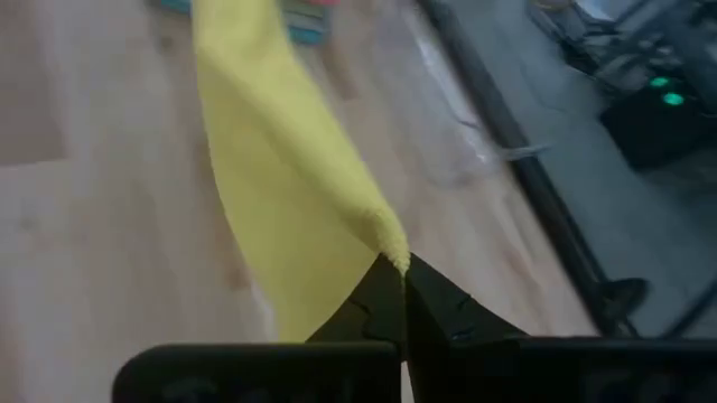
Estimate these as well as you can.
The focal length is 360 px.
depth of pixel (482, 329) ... 6 cm
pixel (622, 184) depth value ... 222 cm
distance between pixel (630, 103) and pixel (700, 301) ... 125 cm
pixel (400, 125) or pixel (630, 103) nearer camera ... pixel (400, 125)
